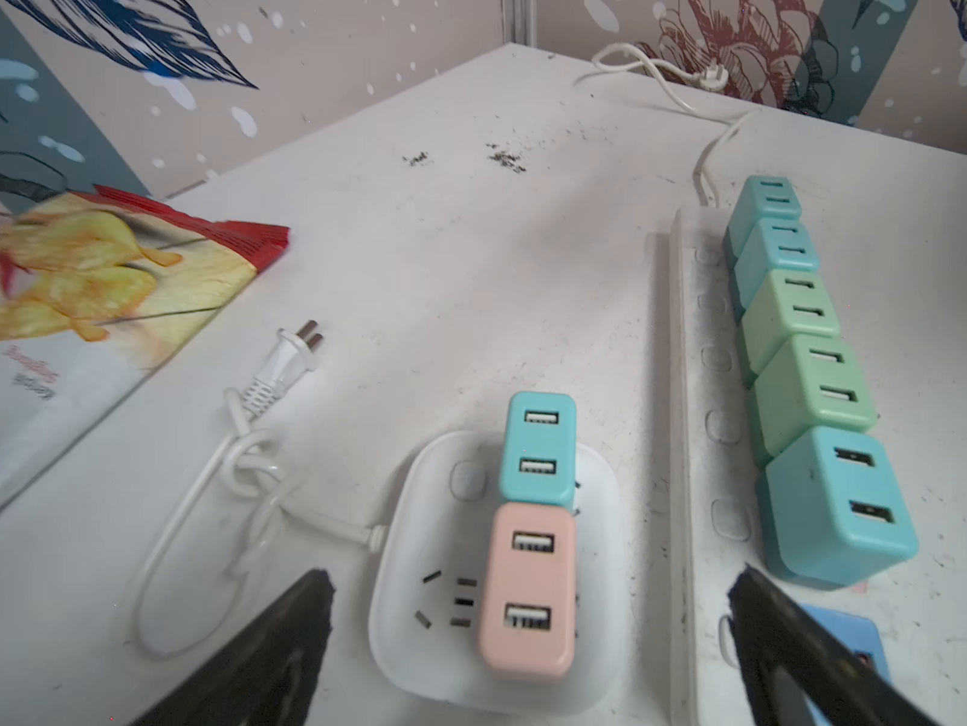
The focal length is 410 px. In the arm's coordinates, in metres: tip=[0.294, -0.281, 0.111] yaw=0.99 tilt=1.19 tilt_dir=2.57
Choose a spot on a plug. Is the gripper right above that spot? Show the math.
Plug: pixel (529, 585)
Where the gripper would land: (527, 614)
Gap right in the image ≈ 0.001 m
Gap up in the image ≈ 0.006 m
Image right, in the arm's axes = (cos(yaw), sin(yaw)) = (cos(0.99), sin(0.99)) = (0.549, 0.836)
Image up, in the arm's axes = (-sin(yaw), cos(yaw)) = (-0.836, 0.549)
Move = gap right * image right + gap up * image up = 0.001 * (0.549, 0.836) + 0.006 * (-0.836, 0.549) = (-0.004, 0.004) m
Target = tip + move = (0.294, -0.281) + (-0.004, 0.004) = (0.290, -0.277) m
Length of the move = sqrt((-0.004)^2 + 0.004^2) = 0.006 m
Lined up (within 0.02 m)? 0.006 < 0.02, so yes
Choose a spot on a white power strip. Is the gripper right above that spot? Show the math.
White power strip: pixel (424, 606)
Where the gripper would land: (527, 614)
Gap right in the image ≈ -0.040 m
Gap up in the image ≈ 0.012 m
Image right, in the arm's axes = (cos(yaw), sin(yaw)) = (cos(0.99), sin(0.99)) = (0.549, 0.836)
Image up, in the arm's axes = (-sin(yaw), cos(yaw)) = (-0.836, 0.549)
Move = gap right * image right + gap up * image up = -0.040 * (0.549, 0.836) + 0.012 * (-0.836, 0.549) = (-0.032, -0.027) m
Target = tip + move = (0.294, -0.281) + (-0.032, -0.027) = (0.262, -0.308) m
Length of the move = sqrt((-0.032)^2 + (-0.027)^2) = 0.042 m
Lined up (within 0.02 m)? 0.042 >= 0.02, so no
